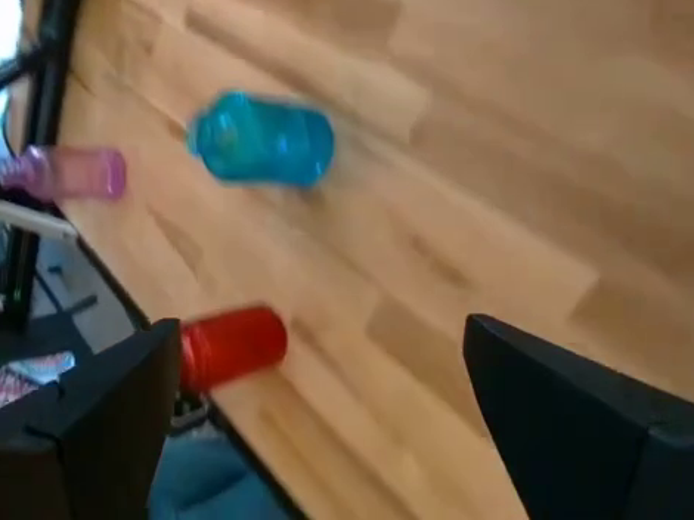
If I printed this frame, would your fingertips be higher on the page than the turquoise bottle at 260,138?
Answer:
No.
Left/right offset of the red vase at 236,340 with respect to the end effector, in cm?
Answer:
Left 4.5 cm.
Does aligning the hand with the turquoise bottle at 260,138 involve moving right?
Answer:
No.
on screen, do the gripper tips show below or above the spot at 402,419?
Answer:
Above.
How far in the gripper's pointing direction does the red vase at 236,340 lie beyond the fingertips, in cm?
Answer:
24.3 cm.
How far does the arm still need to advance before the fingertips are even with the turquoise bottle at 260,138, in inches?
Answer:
8.9 in.
